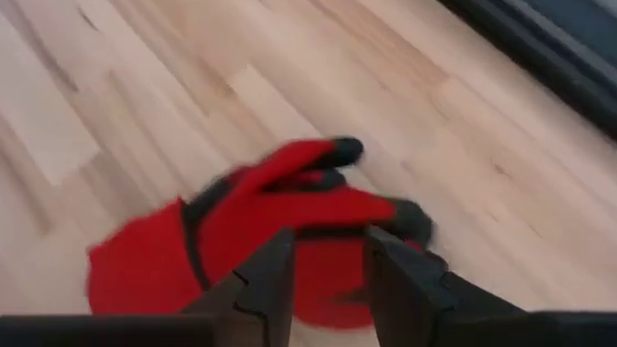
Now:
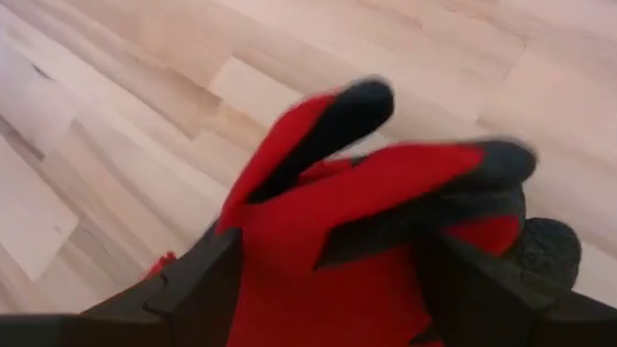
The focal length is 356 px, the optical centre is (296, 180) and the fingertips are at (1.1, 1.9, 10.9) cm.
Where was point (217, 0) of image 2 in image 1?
[249, 16]
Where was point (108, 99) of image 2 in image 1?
[144, 62]
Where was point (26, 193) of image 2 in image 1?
[56, 115]
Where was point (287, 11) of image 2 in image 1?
[300, 45]
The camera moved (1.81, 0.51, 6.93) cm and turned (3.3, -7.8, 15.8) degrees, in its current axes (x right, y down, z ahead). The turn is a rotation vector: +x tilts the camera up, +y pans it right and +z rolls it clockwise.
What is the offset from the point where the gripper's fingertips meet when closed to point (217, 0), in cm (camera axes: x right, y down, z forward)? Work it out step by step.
Match in image 1: (249, 16)
Lens distortion: small
With the camera's turn undone = (249, 16) rotated by (-3.3, 7.8, -15.8) degrees = (259, 54)
Parallax in y = 54 - 0 = 54 px
Pixels from centre = 54 - 180 = -126 px
Depth = (focal length × move down - pixels from centre × move ahead) / parallax = (356 × 0.51 - (-126) × 6.93) / 54 = (181.56 - (-873.18)) / 54 = 1054.74 / 54 = 19.5 cm
Right of the camera = (x - centre x) × depth / focal length = (217 - 296) × 19.5 / 356 = -4.3 cm
Down from the camera = (y - centre y) × depth / focal length = (0 - 180) × 19.5 / 356 = -9.9 cm
From the fingertips = (right, down, depth) - fingertips = (-4.3, -9.9, 19.5) - (1.1, 1.9, 10.9) = (-5.4, -11.8, 8.6) cm
Is that point where the fingertips would close? no
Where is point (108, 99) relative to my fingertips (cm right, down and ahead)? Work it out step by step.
Match in image 1: (144, 62)
Lens distortion: small
With the camera's turn undone = (144, 62) rotated by (-3.3, 7.8, -15.8) degrees = (178, 126)
Parallax in x = 178 - 108 = 70 px
Pixels from centre = 178 - 296 = -118 px
Depth = (focal length × move right - pixels from centre × move ahead) / parallax = (356 × 1.81 - (-118) × 6.93) / 70 = (644.36 - (-817.74)) / 70 = 1462.1 / 70 = 20.9 cm
Right of the camera = (x - centre x) × depth / focal length = (108 - 296) × 20.9 / 356 = -11.0 cm
Down from the camera = (y - centre y) × depth / focal length = (99 - 180) × 20.9 / 356 = -4.8 cm
From the fingertips = (right, down, depth) - fingertips = (-11.0, -4.8, 20.9) - (1.1, 1.9, 10.9) = (-12.1, -6.7, 10.0) cm
Is that point where the fingertips would close? no
